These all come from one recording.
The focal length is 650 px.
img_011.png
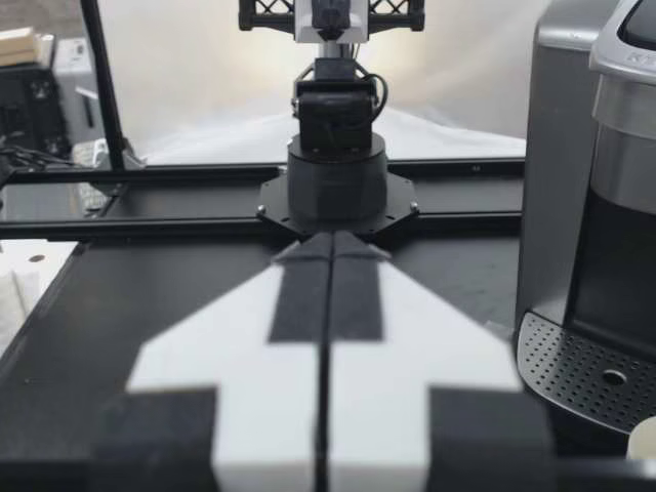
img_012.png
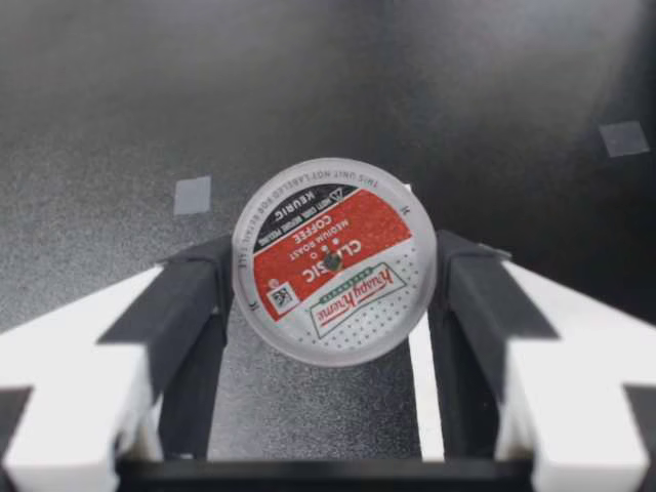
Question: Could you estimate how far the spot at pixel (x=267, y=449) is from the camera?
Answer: That's 25.8 centimetres.

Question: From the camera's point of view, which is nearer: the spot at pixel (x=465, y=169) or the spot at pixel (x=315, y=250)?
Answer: The spot at pixel (x=315, y=250) is closer.

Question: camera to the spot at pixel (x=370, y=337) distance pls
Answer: 11.9 centimetres from the camera.

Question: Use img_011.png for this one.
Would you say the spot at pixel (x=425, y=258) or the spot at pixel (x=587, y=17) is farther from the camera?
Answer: The spot at pixel (x=425, y=258), it's more distant.

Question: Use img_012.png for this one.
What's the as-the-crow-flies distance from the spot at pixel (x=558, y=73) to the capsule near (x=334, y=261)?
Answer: roughly 25.5 centimetres

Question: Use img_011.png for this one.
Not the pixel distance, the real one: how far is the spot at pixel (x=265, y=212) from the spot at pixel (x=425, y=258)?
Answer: Around 20.5 centimetres.

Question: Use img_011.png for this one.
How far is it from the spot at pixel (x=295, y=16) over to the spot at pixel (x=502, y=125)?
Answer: approx 54.7 centimetres

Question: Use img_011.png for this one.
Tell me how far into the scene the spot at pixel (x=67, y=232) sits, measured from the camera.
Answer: The spot at pixel (x=67, y=232) sits about 81.5 centimetres away.

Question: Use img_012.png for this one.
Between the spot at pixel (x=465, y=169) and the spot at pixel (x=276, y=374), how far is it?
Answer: About 13.0 centimetres.

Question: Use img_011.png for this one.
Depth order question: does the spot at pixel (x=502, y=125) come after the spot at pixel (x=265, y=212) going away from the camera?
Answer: yes

